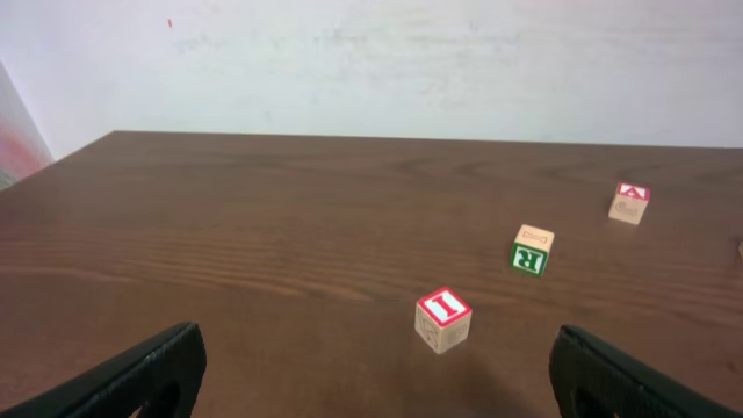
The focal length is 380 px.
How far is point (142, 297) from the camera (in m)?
0.325
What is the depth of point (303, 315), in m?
0.306
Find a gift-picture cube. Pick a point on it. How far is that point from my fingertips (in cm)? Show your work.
Where the fingertips would meet: at (371, 342), depth ~ 9.5 cm
Gift-picture cube: at (630, 196), depth ~ 39.0 cm
Forward = object depth - fingertip depth = 39.0 - 9.5 = 29.5 cm
Right of the fingertips ~ 26.8 cm
Down from the fingertips ~ -4.7 cm
Distance = sqrt(forward**2 + right**2 + down**2) = sqrt(29.5**2 + 26.8**2 + (-4.7)**2) = 40.1 cm
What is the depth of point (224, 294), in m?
0.327
